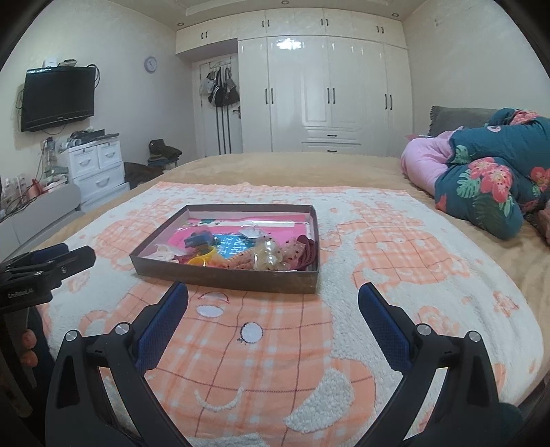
Distance from camera to the point at (224, 96) minus distance to the point at (444, 235): what is it, in centimetres?
243 centimeters.
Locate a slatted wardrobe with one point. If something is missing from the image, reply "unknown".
unknown
The white wardrobe at (327, 92) is how far from the point at (159, 83), in centimetres? If something is missing from the image, reply "unknown".
221 centimeters.
What depth does the camera see the point at (414, 110) at, in centimetres?
205 centimeters.
